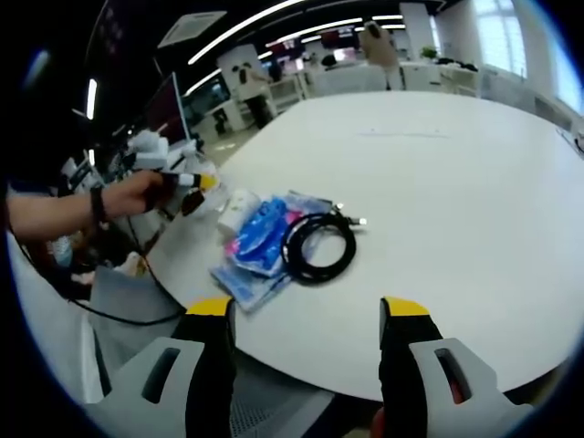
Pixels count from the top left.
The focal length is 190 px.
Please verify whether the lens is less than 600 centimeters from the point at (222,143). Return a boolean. true
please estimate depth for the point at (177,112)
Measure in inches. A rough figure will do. approx. 17 inches
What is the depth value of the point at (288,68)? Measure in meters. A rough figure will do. approx. 2.91 meters
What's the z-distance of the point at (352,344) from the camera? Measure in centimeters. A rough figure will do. approx. 17 centimeters
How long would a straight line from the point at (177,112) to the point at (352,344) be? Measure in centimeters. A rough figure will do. approx. 67 centimeters
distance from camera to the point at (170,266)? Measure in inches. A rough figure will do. approx. 14 inches
